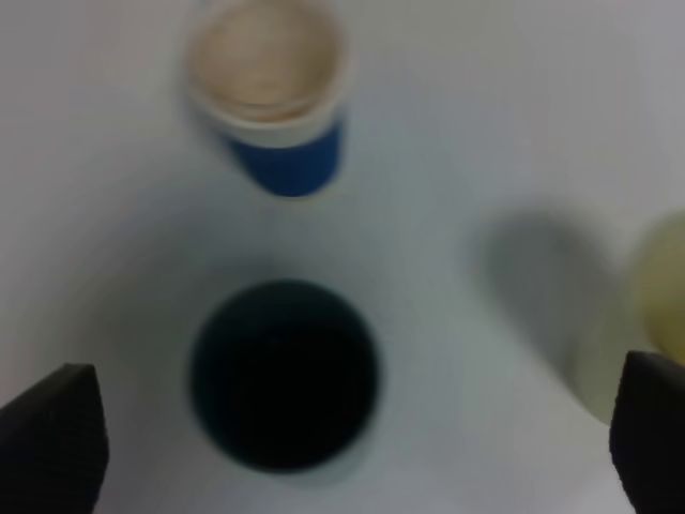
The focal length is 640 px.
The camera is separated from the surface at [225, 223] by 36 cm.
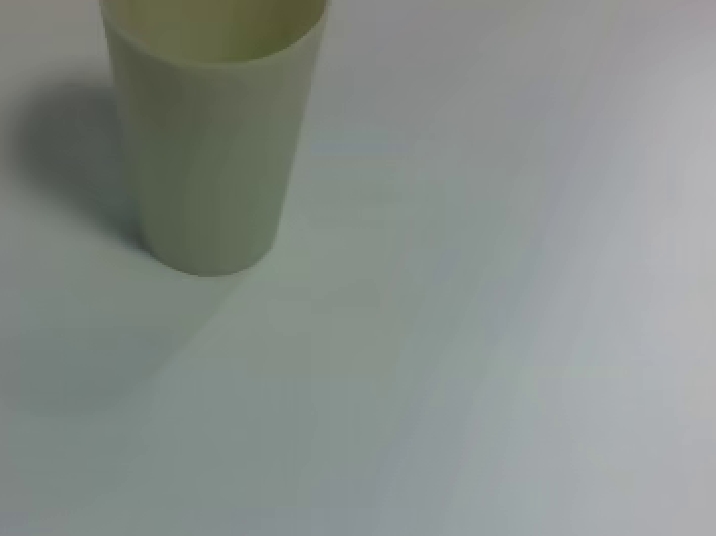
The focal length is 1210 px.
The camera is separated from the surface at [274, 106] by 38 cm.
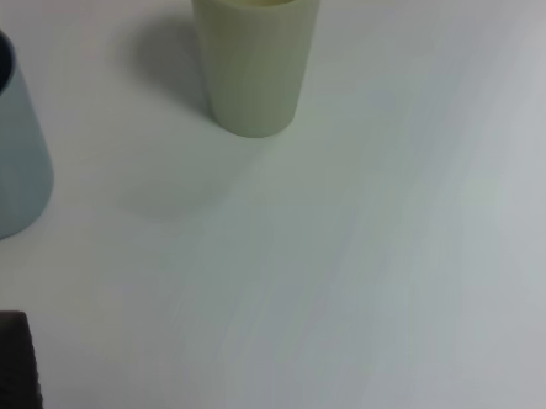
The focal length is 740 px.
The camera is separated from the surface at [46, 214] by 41 cm.
